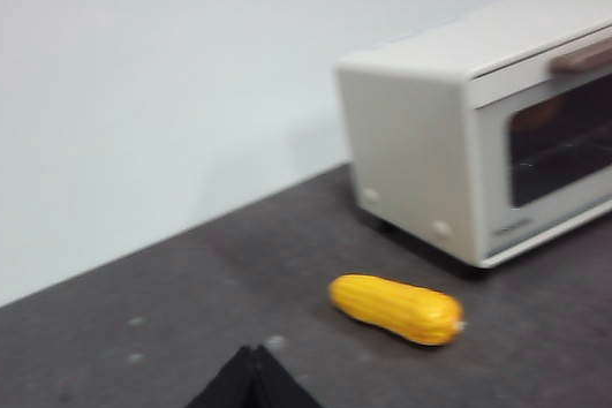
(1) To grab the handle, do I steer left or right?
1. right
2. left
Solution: 1. right
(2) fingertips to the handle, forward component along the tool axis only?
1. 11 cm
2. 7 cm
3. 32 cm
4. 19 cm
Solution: 3. 32 cm
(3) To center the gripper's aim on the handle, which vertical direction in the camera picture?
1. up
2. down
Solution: 1. up
